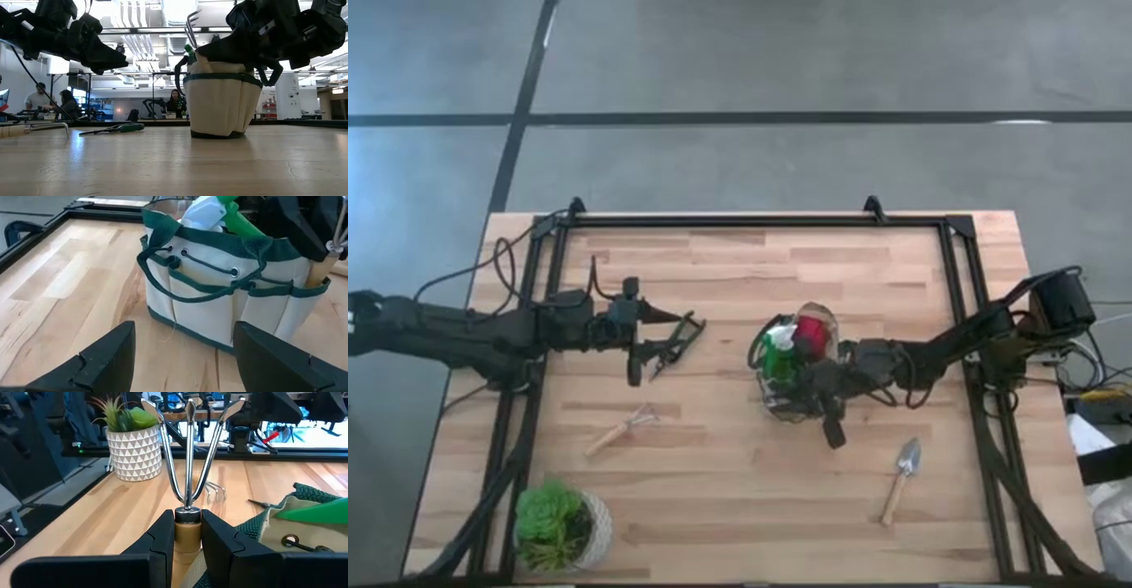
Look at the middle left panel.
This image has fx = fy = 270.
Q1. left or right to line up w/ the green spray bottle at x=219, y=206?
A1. right

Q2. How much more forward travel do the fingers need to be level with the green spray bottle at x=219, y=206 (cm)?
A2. 13.9

